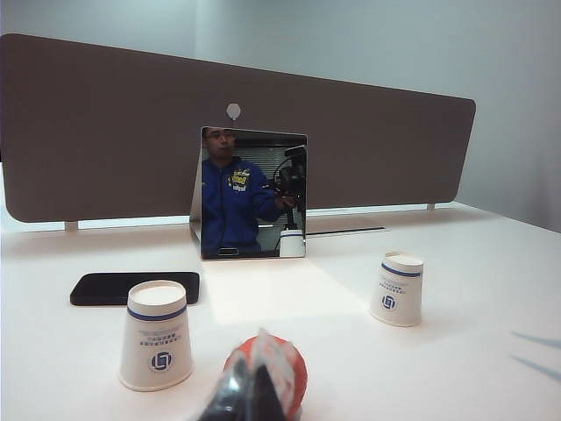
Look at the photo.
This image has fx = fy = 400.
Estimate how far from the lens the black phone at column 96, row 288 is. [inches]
21.2 inches
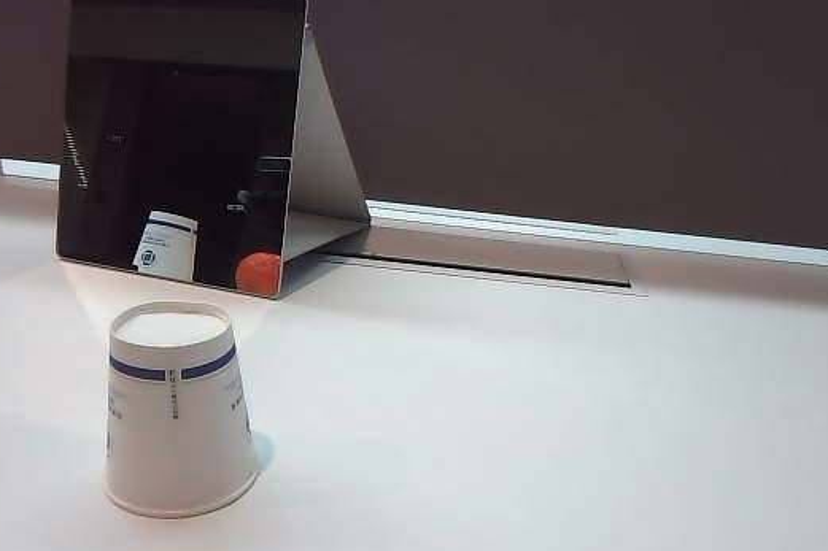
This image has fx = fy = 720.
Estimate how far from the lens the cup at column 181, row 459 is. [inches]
13.4 inches
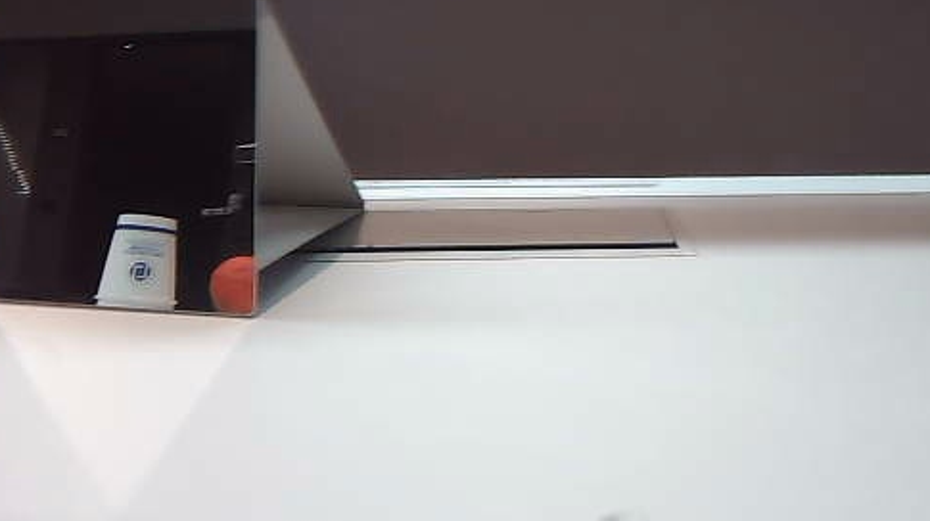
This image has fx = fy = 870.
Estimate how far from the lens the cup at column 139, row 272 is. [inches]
23.3 inches
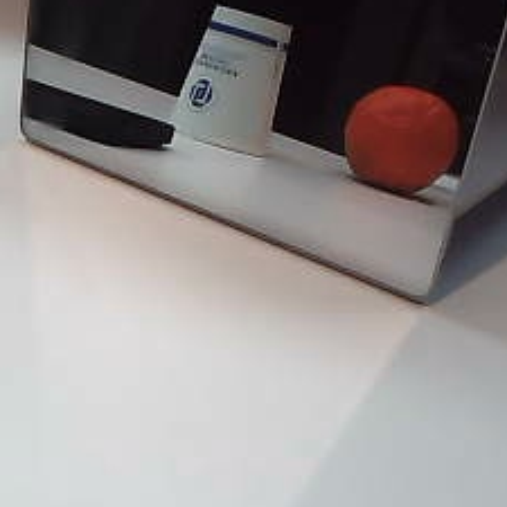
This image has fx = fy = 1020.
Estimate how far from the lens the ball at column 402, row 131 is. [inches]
13.1 inches
